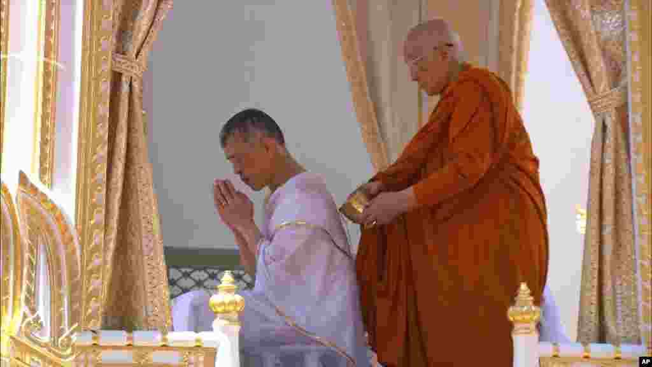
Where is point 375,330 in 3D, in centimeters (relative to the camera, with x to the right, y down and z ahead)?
(22, 65, 1241)

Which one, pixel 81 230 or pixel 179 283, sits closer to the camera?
pixel 81 230

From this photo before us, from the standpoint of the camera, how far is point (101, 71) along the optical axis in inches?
471

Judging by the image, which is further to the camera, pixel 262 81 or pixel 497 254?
pixel 262 81

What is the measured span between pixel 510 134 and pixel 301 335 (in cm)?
132

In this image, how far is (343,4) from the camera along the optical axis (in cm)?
1456

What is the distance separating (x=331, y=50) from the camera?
1686 centimetres

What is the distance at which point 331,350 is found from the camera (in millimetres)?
12240

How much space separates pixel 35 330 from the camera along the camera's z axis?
32.4ft

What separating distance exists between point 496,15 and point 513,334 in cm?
374

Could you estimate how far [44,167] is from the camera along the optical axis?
11.2m

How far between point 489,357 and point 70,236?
2.29 m

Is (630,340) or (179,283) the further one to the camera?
(179,283)

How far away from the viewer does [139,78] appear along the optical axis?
12.3 metres

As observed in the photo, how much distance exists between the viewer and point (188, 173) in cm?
1630

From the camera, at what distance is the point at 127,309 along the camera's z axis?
38.5ft

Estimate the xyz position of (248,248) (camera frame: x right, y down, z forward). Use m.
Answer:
(-0.35, 0.30, 12.91)

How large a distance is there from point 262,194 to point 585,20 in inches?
139

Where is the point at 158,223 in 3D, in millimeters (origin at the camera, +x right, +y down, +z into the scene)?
(-718, 174, 12103)

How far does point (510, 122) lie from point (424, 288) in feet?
2.79

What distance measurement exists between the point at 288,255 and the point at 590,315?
1.42m
